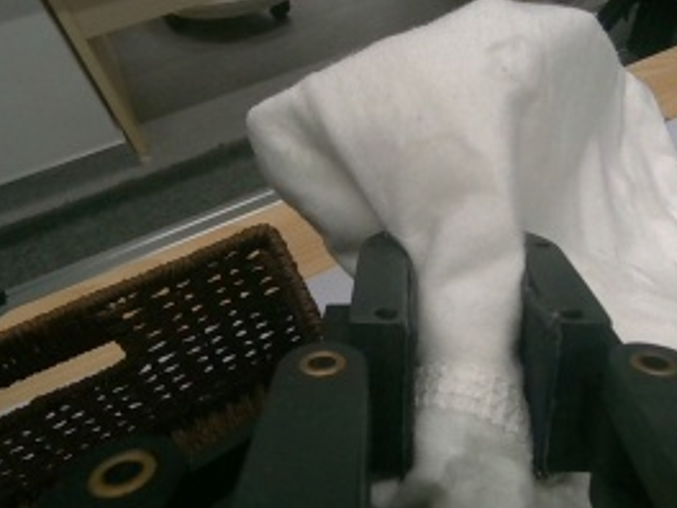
Check whether the spot at (67, 162) lies at a greater depth than the spot at (260, 24). Reply YES or NO. NO
How far into the scene is the spot at (67, 50), counting from the camera? No need to be exact. Don't use digits. one thousand one hundred ninety-six millimetres
Distance from the spot at (539, 321) to the spot at (67, 50)? No need to be exact. Don't use digits. one thousand three hundred thirty-two millimetres
I'd like to know which is nearer the camera: the spot at (539, 321) or the spot at (139, 422). the spot at (539, 321)
